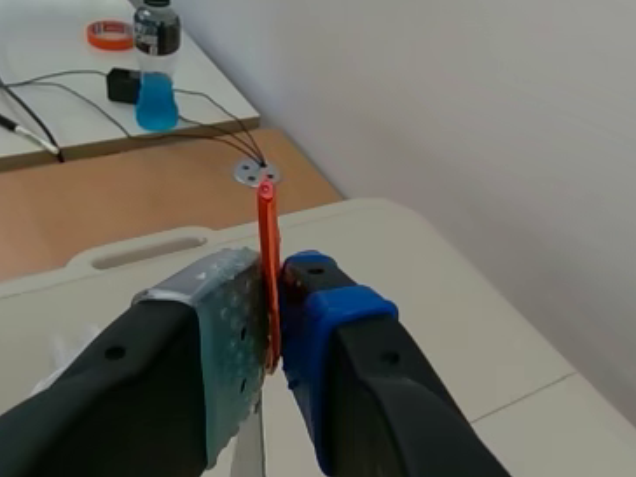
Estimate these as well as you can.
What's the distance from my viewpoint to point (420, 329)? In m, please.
0.591
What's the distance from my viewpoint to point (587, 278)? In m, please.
0.732
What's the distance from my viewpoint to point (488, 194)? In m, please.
0.830
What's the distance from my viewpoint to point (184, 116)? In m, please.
1.179
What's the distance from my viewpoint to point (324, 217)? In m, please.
0.684
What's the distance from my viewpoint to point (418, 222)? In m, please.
0.700
